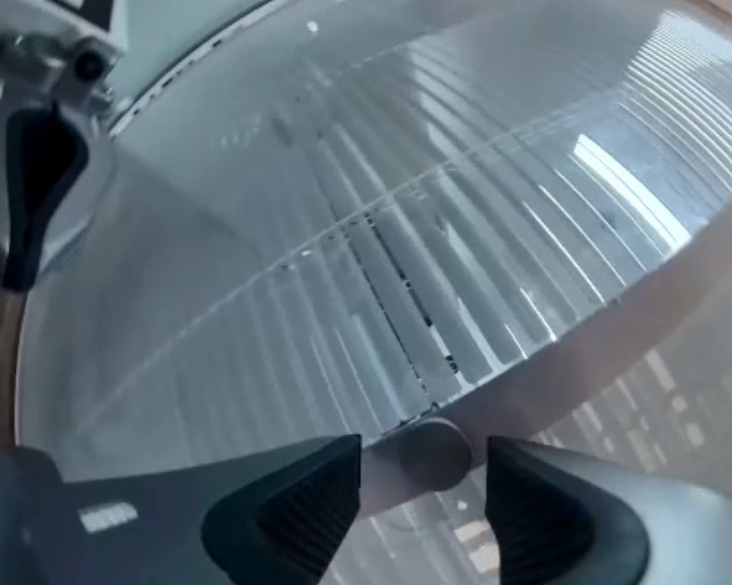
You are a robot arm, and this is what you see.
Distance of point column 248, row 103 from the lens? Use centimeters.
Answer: 40 cm.
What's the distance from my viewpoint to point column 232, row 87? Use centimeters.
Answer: 46 cm.
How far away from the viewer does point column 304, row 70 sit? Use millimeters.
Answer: 392 mm.
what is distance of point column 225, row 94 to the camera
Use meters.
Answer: 0.46 m.
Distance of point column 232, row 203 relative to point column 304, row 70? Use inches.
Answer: 11 in.
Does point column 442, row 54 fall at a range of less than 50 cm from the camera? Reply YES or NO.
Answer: YES.
